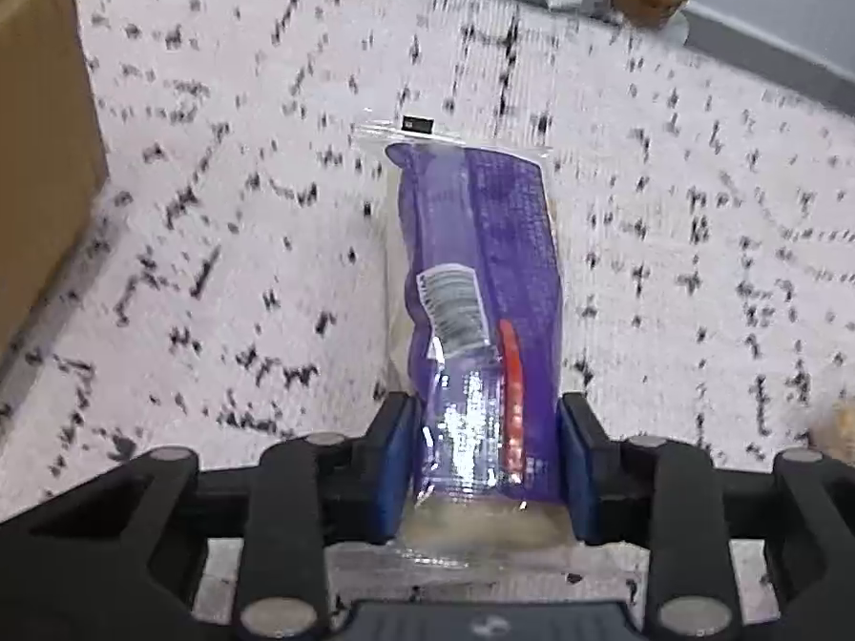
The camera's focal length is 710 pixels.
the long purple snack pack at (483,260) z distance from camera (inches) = 6
